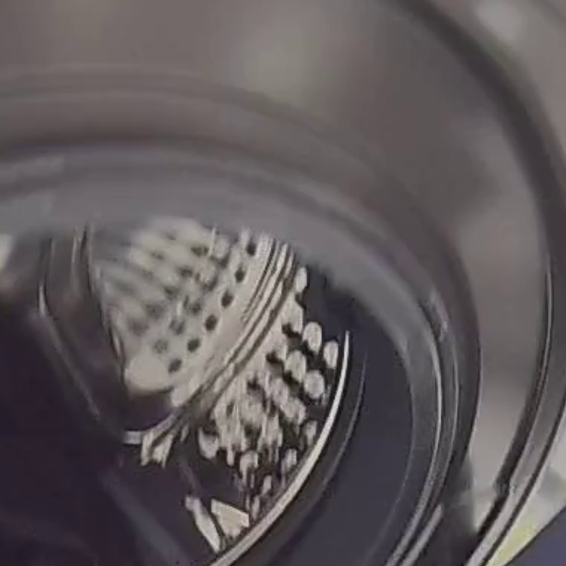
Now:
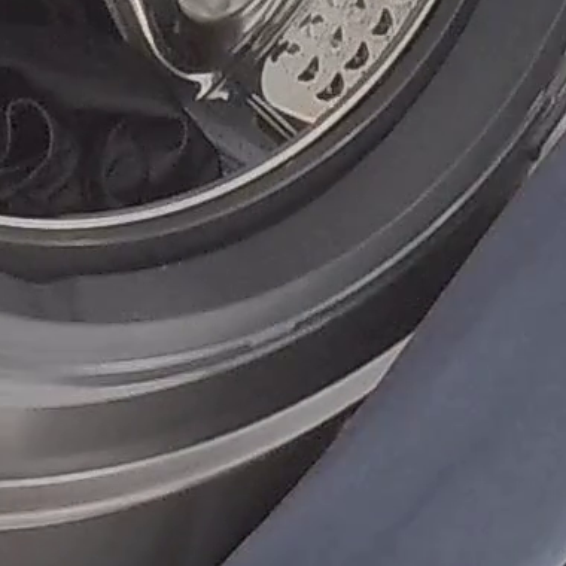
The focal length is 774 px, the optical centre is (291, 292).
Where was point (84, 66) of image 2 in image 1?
[17, 498]
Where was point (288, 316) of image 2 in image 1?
out of view
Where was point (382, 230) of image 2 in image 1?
out of view
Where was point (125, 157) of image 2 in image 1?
out of view
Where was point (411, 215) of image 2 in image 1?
out of view
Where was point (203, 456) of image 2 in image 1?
out of view
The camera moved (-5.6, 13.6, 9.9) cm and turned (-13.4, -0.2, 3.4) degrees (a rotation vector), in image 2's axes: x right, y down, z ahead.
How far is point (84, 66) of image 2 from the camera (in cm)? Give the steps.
Match in image 1: (17, 498)
Lens distortion: too large to triangulate
Depth ≈ 36.3 cm
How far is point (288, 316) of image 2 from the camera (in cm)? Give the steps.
Match in image 1: out of view, so can't triangulate
Depth ≈ 30.6 cm
